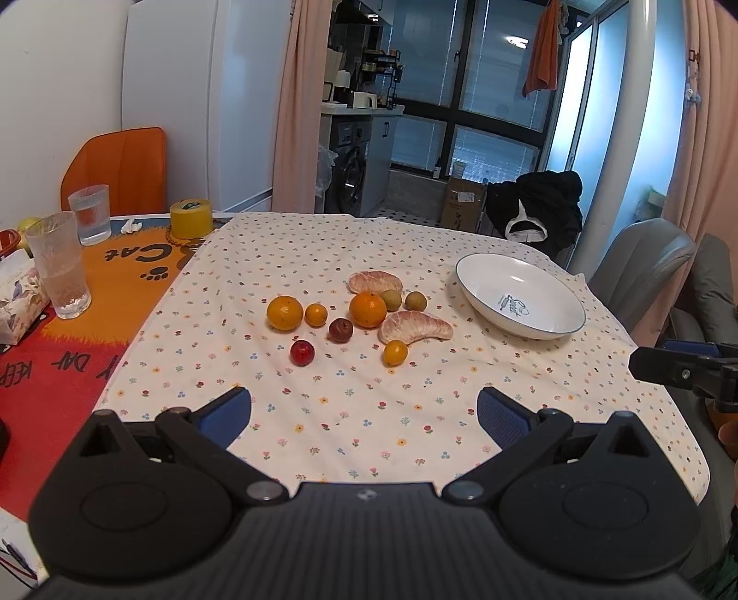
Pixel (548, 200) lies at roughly 119.6 centimeters from the camera.
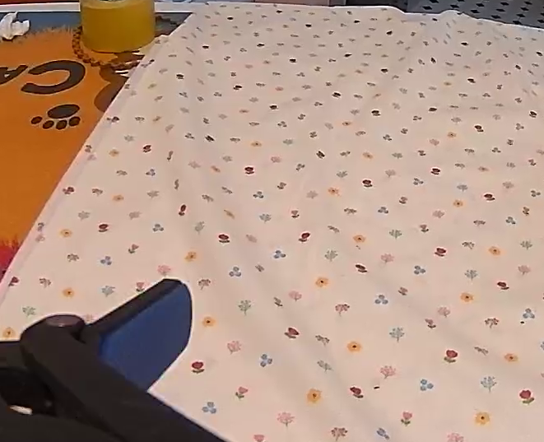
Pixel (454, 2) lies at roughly 252.4 centimeters from the camera.
